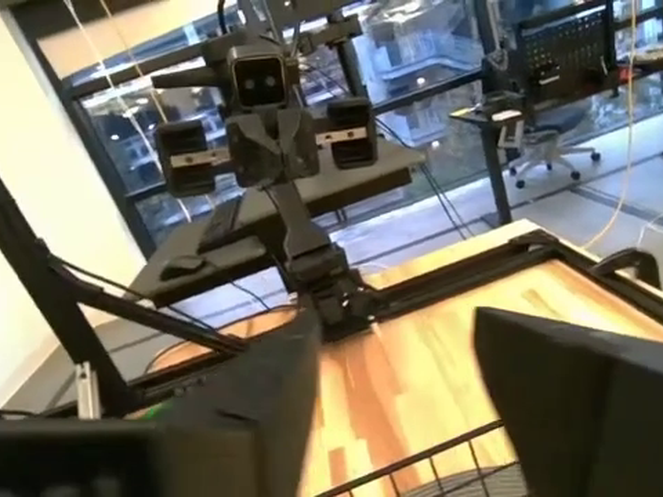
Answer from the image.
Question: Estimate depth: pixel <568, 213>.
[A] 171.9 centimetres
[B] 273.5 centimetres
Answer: [B] 273.5 centimetres

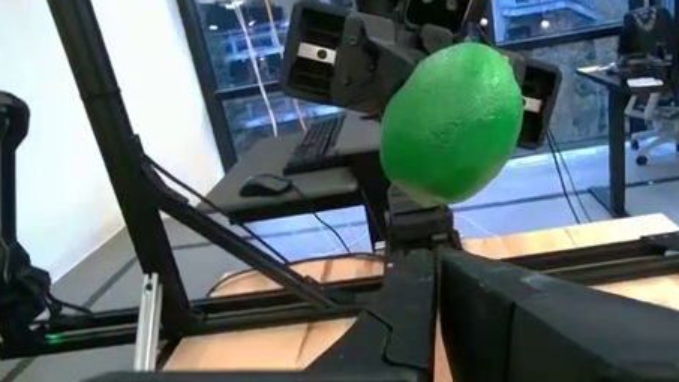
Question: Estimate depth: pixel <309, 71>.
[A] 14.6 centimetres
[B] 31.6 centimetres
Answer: [B] 31.6 centimetres

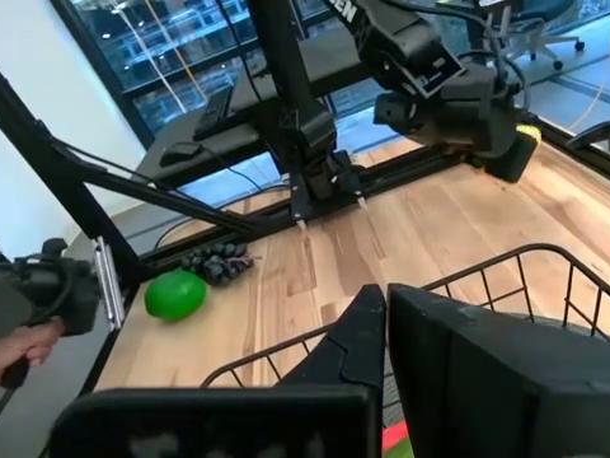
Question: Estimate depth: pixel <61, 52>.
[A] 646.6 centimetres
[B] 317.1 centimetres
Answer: [B] 317.1 centimetres

